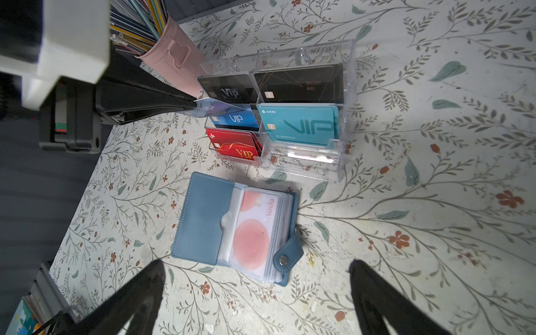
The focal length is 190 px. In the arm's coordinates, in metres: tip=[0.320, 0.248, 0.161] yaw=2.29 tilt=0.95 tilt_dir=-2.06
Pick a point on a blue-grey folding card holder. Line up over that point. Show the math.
Blue-grey folding card holder: at (203, 221)
Going straight down, the gripper lands at: (314, 257)
Offset right in the image ≈ -0.127 m
Offset up in the image ≈ 0.041 m
Image right, in the arm's axes = (cos(yaw), sin(yaw)) = (cos(2.29), sin(2.29)) = (-0.659, 0.752)
Image up, in the arm's axes = (-sin(yaw), cos(yaw)) = (-0.752, -0.659)
Move = offset right × image right + offset up × image up = -0.127 × (-0.659, 0.752) + 0.041 × (-0.752, -0.659) = (0.053, -0.123) m
Target = tip + move = (0.320, 0.248) + (0.053, -0.123) = (0.373, 0.125) m
Distance to move = √(0.053² + (-0.123)²) = 0.134 m
Lined up already (within 0.02 m)? 0.134 ≥ 0.02, so no
